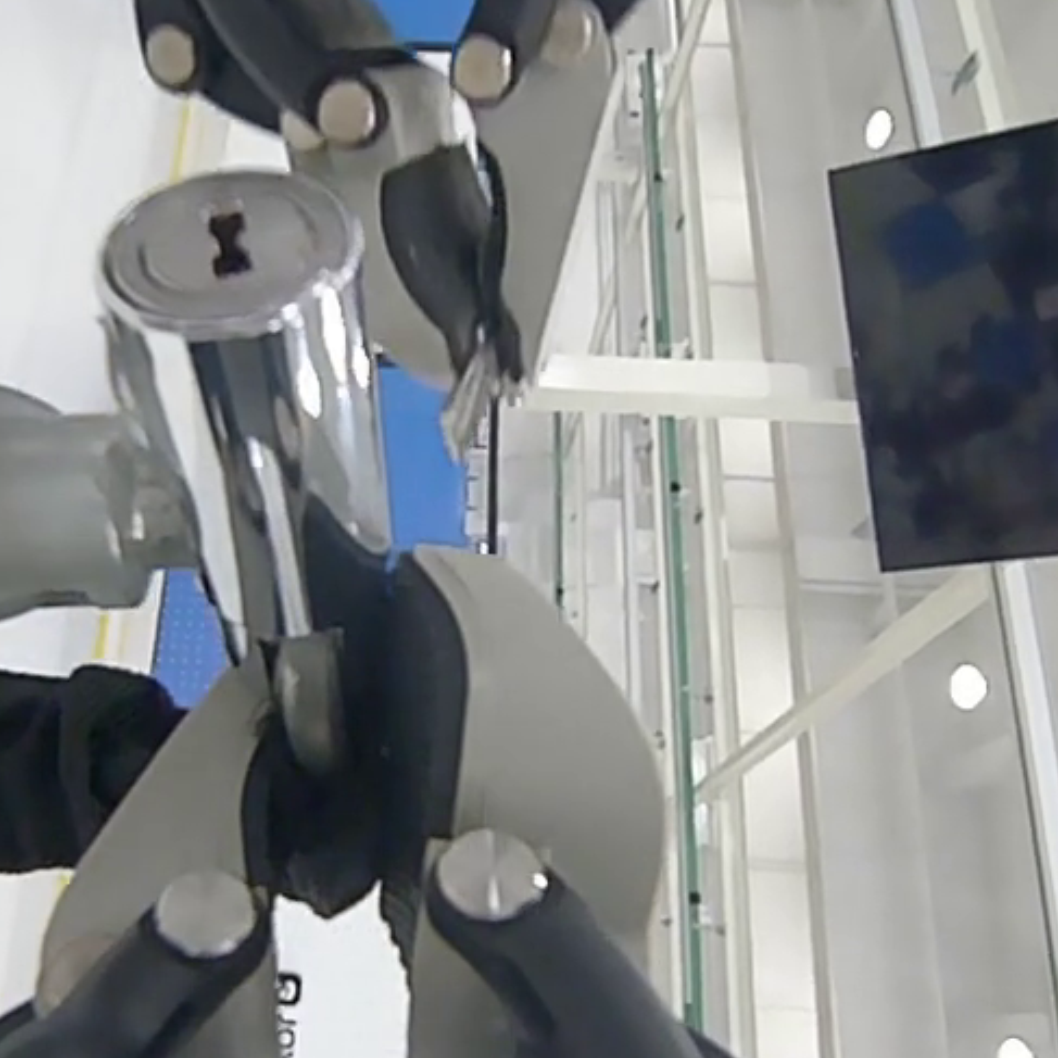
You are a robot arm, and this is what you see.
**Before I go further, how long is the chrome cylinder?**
41 mm

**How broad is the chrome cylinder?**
21 mm

